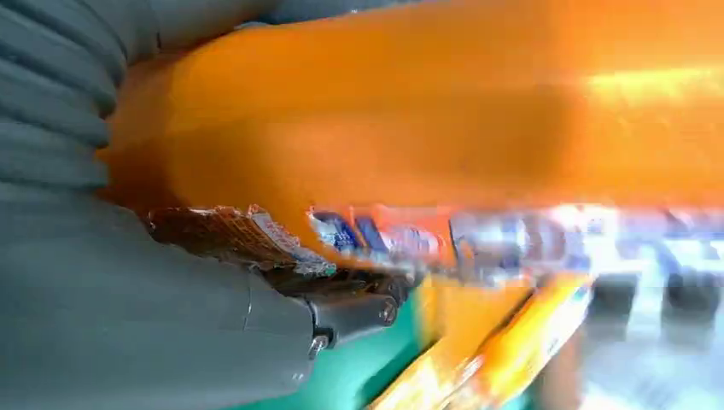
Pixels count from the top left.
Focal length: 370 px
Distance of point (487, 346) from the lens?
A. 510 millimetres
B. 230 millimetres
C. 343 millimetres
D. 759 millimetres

A. 510 millimetres

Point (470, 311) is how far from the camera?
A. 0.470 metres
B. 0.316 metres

A. 0.470 metres

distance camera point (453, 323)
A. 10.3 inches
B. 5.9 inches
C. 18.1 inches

C. 18.1 inches

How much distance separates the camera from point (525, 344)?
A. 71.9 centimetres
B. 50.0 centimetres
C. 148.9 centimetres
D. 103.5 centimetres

B. 50.0 centimetres

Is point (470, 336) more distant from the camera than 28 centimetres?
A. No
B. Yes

B. Yes

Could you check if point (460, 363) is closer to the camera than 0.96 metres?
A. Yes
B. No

A. Yes

